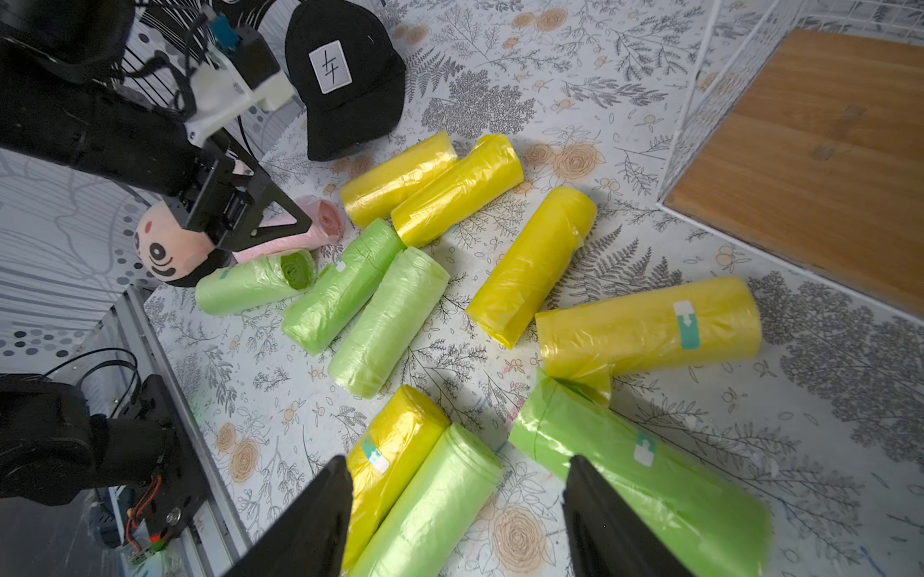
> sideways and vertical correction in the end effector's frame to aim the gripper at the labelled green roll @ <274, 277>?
To center the labelled green roll @ <274, 277> on the tool axis, the gripper moves 20.7 centimetres to the left and 6.3 centimetres down.
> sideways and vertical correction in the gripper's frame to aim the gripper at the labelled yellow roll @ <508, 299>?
You'd move 3.8 centimetres to the right and 3.2 centimetres down.
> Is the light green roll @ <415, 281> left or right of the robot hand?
Left!
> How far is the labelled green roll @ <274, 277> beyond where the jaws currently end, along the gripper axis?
That'd be 26.3 centimetres.
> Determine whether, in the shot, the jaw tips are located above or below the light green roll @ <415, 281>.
The jaw tips appear below the light green roll @ <415, 281> in the shot.
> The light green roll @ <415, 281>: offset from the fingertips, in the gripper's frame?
Measured from the fingertips in the tool frame, the light green roll @ <415, 281> lies 4.0 centimetres to the left, 3.8 centimetres down and 20.2 centimetres forward.
